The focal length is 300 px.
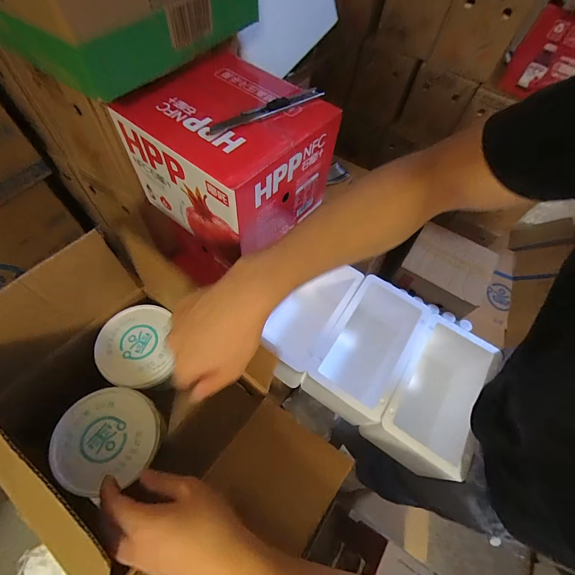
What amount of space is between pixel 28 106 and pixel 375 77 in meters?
0.82

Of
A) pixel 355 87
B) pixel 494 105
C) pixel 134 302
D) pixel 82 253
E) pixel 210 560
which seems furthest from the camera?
pixel 355 87

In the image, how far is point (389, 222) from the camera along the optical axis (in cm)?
29.4

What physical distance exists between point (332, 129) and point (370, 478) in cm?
113.3

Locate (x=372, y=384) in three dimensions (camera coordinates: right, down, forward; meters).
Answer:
(0.215, 0.247, 0.773)

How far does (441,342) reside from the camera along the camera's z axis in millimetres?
744

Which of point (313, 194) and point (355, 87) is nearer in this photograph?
point (313, 194)

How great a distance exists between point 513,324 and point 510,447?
3.446ft

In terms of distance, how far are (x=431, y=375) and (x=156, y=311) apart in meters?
0.65

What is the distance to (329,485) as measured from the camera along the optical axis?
0.34 meters

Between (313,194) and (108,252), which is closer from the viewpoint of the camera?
(108,252)

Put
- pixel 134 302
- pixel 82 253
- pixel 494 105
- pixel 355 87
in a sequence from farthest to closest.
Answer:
pixel 355 87 > pixel 494 105 > pixel 134 302 > pixel 82 253

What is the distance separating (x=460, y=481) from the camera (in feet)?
1.71

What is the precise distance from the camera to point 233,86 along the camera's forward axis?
43.1 cm

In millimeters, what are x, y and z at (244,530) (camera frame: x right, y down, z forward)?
(-39, 219, 273)

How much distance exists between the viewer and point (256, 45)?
2.321ft

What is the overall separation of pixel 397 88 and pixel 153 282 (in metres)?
0.88

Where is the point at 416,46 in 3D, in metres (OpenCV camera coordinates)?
(0.334, -0.624, 0.786)

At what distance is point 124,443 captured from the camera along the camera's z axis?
387 millimetres

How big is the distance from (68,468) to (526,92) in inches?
45.39

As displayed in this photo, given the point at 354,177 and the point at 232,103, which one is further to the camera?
the point at 354,177

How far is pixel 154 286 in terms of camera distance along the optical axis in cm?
48.8

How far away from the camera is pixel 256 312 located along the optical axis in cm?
26.4
